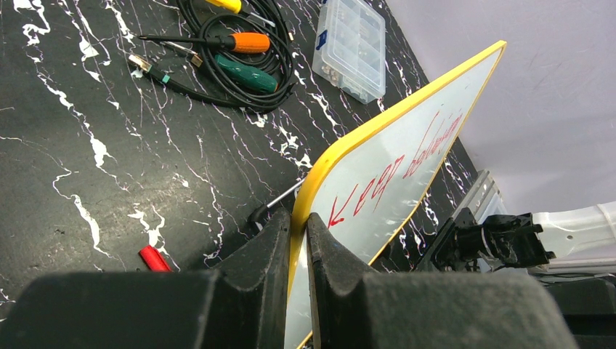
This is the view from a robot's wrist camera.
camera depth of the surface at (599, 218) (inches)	17
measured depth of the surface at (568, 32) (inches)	24
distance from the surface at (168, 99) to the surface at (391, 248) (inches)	15
